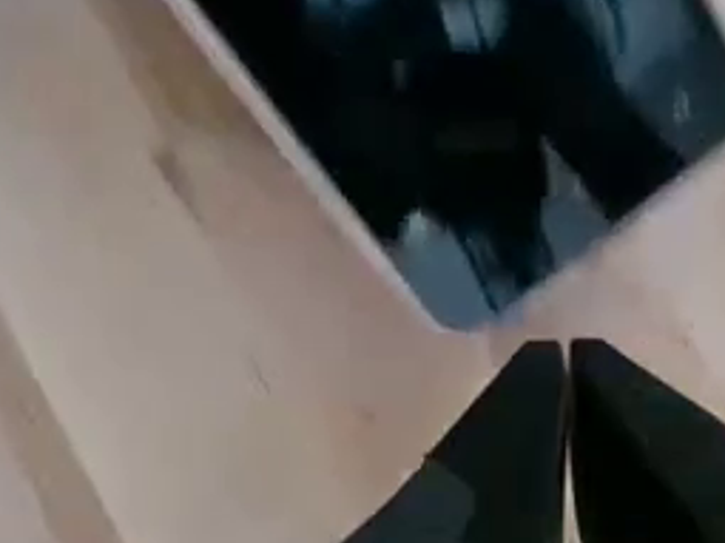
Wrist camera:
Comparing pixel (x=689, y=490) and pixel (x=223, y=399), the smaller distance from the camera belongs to pixel (x=689, y=490).
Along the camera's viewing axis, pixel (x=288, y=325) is 209 mm out.
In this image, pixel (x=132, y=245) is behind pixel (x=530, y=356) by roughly 118 mm.
